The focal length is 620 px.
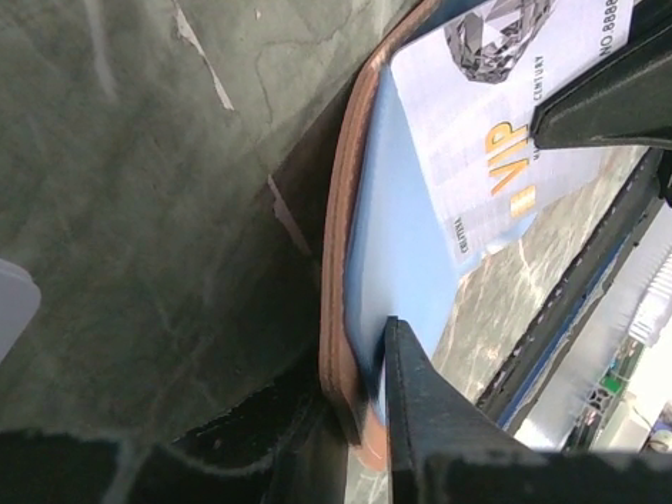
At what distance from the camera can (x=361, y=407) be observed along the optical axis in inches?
4.74

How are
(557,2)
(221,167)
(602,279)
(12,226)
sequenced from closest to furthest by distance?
(12,226)
(221,167)
(557,2)
(602,279)

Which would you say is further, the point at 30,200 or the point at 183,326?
the point at 183,326

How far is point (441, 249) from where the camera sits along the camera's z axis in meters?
0.17

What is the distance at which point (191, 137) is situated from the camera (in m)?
0.09

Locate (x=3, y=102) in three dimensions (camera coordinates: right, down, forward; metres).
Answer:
(-0.036, -0.016, 0.070)

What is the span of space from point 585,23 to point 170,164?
0.298 feet

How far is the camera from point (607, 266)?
393 mm

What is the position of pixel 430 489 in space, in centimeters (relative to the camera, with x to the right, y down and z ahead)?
(0.5, 1.3, 3.3)

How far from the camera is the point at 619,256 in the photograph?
408 millimetres

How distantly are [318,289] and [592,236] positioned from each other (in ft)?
0.85

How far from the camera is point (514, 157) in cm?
15.5

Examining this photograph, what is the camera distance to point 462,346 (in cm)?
24.0

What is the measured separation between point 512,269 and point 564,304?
12.8cm

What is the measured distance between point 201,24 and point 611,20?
0.09m

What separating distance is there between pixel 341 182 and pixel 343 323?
0.03 meters

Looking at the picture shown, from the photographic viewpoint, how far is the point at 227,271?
0.364ft

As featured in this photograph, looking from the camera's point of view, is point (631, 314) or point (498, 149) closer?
point (498, 149)

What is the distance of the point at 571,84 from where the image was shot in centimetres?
13.9

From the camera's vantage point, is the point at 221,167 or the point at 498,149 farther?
the point at 498,149

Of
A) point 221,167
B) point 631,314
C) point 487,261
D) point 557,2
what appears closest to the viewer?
point 221,167

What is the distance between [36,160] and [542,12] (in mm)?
96

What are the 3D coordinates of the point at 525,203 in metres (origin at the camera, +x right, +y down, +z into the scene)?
(0.056, -0.014, 0.177)
